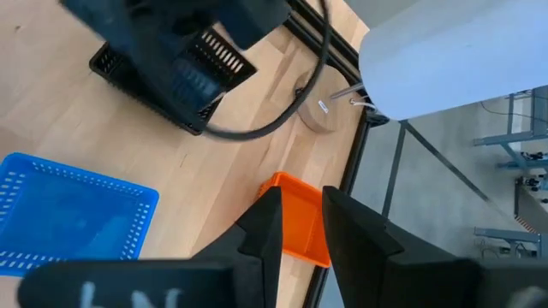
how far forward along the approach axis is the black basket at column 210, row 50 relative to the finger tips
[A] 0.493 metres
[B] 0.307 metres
B
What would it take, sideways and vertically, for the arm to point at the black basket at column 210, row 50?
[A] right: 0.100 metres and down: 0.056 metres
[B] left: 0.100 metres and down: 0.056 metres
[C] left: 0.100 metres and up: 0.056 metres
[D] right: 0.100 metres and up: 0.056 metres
C
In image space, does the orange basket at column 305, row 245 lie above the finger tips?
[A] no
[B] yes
A
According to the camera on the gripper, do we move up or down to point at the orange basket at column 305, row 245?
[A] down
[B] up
A
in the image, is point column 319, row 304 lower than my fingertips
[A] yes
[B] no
A
